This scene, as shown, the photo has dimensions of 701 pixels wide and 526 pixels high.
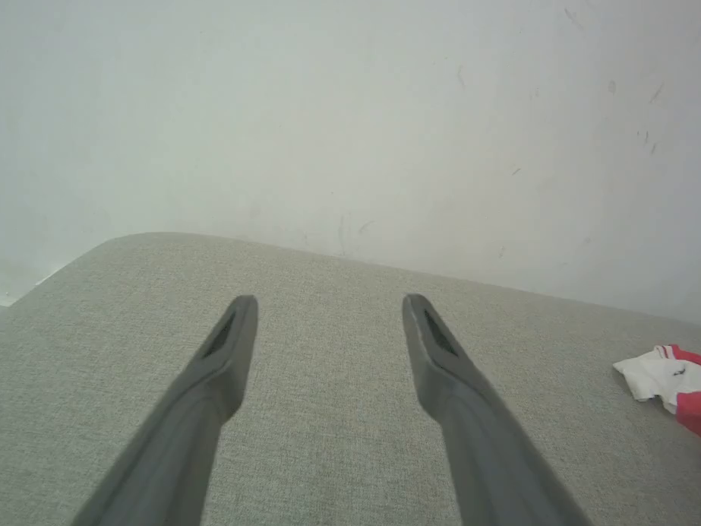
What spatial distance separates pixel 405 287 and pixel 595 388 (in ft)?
0.630

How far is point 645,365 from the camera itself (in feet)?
1.026

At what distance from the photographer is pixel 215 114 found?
533 mm

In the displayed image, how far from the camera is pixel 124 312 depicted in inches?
12.19

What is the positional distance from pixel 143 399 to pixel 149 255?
223 millimetres

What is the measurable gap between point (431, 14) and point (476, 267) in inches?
15.07

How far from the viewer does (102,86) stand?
1.699 ft

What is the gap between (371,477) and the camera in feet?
0.705

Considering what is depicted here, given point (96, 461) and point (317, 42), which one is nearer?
point (96, 461)

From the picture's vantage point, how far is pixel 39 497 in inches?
7.14

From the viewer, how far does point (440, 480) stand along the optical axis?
0.720 ft

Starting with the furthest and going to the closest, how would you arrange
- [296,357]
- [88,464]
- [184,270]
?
[184,270]
[296,357]
[88,464]

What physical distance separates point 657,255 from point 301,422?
65.6 centimetres

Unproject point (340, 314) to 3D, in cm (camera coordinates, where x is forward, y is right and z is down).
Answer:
(34.8, -1.0, 4.7)

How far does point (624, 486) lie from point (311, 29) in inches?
21.60

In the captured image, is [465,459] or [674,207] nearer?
[465,459]

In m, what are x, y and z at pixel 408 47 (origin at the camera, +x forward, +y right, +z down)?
(0.480, 0.075, -0.280)

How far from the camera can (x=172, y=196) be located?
60.0cm

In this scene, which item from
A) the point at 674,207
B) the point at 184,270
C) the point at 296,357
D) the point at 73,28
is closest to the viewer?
the point at 296,357

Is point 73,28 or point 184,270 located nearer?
point 184,270

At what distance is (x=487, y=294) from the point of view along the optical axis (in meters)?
0.434

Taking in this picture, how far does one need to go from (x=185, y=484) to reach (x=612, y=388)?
0.355 m

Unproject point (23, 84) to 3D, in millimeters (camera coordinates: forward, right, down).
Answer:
(518, -481, -262)
